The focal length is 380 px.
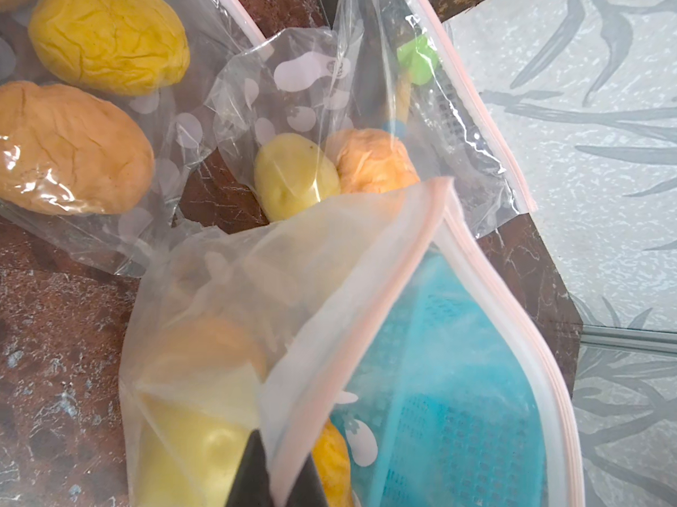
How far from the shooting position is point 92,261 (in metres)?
0.22

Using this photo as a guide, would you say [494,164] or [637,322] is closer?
[494,164]

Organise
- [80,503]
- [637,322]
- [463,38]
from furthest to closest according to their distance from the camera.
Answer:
1. [637,322]
2. [463,38]
3. [80,503]

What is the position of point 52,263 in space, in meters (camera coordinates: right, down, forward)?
(-0.170, 0.006, 0.202)

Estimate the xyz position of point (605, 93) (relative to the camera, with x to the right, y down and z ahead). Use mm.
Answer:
(351, -204, 566)

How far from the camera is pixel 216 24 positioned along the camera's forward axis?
0.28 meters

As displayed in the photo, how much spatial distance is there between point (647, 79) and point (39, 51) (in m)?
0.66

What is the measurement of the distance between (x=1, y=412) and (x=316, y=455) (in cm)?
17.8

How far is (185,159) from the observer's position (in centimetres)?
26.2

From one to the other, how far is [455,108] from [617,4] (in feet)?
1.08

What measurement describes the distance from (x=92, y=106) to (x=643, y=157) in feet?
2.34

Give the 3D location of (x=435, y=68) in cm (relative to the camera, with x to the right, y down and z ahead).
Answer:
(7.2, -13.3, 30.1)

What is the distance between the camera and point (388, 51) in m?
0.29

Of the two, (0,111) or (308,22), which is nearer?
(0,111)

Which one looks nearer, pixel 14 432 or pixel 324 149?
pixel 14 432

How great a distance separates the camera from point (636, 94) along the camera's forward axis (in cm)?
55.7

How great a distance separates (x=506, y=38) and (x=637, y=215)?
36.1 cm

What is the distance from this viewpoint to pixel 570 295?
2.976 ft

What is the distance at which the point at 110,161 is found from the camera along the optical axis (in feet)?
0.60

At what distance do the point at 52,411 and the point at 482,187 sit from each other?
347 mm

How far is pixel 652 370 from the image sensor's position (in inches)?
34.50

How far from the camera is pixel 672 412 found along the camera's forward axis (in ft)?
2.70

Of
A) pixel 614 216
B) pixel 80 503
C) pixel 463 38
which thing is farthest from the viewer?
pixel 614 216
